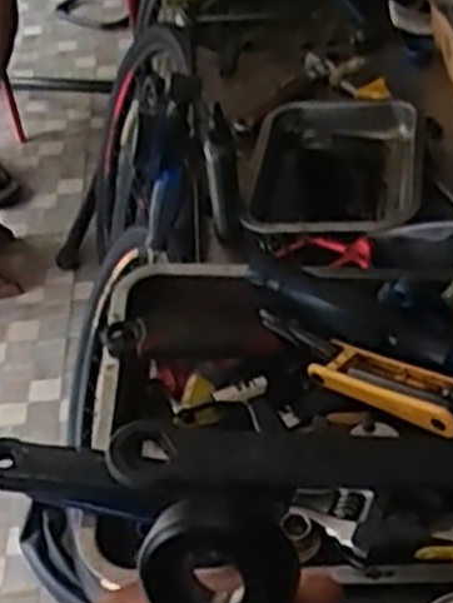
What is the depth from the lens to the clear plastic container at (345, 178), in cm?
103.4
